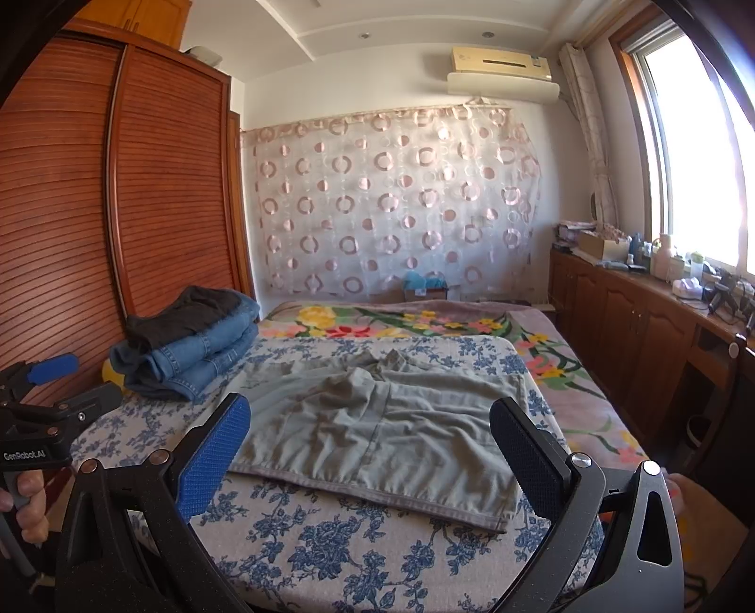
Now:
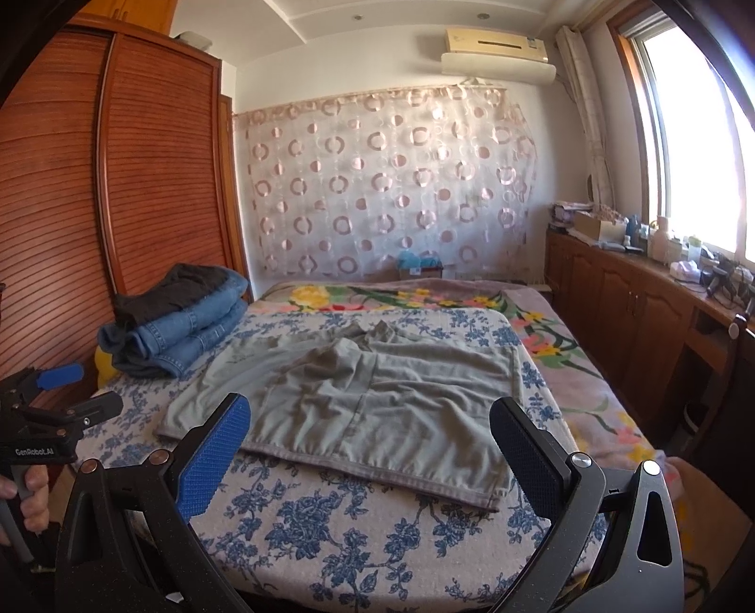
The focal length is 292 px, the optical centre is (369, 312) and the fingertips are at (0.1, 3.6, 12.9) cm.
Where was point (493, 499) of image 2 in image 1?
[502, 521]
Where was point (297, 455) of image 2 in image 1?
[316, 482]
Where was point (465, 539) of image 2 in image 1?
[475, 558]
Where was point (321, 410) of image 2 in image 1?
[337, 439]
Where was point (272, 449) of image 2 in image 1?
[291, 476]
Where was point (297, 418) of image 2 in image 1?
[314, 446]
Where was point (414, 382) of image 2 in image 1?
[426, 411]
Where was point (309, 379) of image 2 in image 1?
[324, 407]
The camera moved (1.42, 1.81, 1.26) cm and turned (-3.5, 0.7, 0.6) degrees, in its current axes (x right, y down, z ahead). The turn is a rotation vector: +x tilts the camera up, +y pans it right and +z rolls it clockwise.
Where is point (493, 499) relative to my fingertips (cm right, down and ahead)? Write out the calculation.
Match in image 1: (502, 521)
Lens distortion: too large to triangulate
Depth: about 17.3 cm
Right of the camera: about 9.4 cm
Down from the camera: about 14.2 cm
From the fingertips = (right, down, depth) - fingertips = (9.4, 14.2, 17.3) - (0.1, 3.6, 12.9) = (9.3, 10.6, 4.4) cm
Between the fingers? no
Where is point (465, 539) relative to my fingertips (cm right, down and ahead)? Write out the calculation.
Match in image 1: (475, 558)
Lens distortion: too large to triangulate
Depth: about 15.4 cm
Right of the camera: about 6.9 cm
Down from the camera: about 16.5 cm
From the fingertips = (right, down, depth) - fingertips = (6.9, 16.5, 15.4) - (0.1, 3.6, 12.9) = (6.8, 12.9, 2.5) cm
Between the fingers? no
